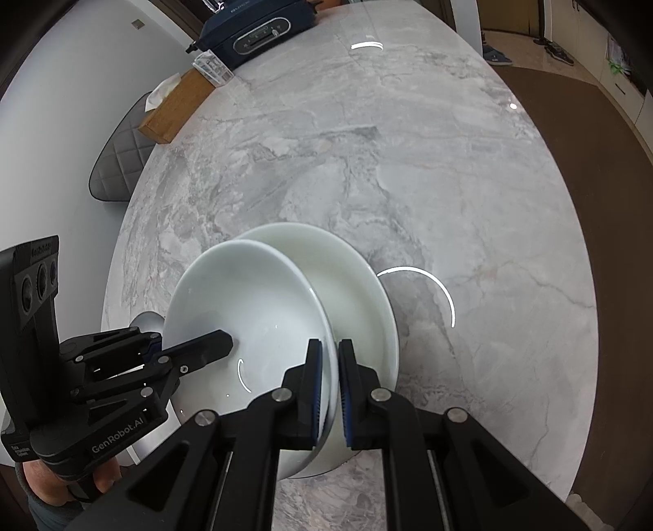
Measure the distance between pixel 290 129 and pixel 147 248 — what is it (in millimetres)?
293

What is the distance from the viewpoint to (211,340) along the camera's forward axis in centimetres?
12.7

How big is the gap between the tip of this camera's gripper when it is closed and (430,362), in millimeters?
67

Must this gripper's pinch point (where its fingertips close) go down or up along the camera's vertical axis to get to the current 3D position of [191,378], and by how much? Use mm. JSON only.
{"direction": "down", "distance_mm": 20}

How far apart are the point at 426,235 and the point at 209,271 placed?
5.62 inches

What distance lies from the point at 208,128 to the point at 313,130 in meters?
0.266

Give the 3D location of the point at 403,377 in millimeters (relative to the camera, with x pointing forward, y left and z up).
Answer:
(149, -49, -61)

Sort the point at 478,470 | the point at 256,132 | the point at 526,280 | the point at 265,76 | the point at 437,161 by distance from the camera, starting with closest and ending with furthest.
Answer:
1. the point at 478,470
2. the point at 526,280
3. the point at 437,161
4. the point at 256,132
5. the point at 265,76

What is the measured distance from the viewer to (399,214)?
17.7cm

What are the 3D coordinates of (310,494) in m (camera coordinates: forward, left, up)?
(0.146, 0.014, -0.169)

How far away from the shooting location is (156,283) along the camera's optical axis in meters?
0.292

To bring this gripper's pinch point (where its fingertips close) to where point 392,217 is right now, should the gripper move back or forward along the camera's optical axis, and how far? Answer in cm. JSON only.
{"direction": "forward", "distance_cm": 5.0}

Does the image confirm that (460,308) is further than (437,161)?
No

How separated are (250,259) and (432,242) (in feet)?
0.397

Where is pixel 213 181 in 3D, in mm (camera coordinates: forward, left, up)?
(289, 152, 135)

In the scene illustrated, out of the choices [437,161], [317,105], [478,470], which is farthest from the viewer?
[317,105]

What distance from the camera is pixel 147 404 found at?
7.4 cm

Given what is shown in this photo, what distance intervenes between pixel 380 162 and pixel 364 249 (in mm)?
82

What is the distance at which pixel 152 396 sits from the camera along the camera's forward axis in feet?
0.259

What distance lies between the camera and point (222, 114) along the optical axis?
1.159 ft

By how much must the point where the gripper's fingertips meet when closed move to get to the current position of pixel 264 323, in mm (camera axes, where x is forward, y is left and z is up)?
(8, 37, 13)

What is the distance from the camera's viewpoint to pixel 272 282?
0.411 feet

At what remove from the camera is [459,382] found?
0.133 meters

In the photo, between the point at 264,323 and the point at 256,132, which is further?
the point at 256,132

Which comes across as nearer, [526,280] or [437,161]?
[526,280]

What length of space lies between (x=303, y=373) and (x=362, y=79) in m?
0.331

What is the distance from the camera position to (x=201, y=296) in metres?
0.131
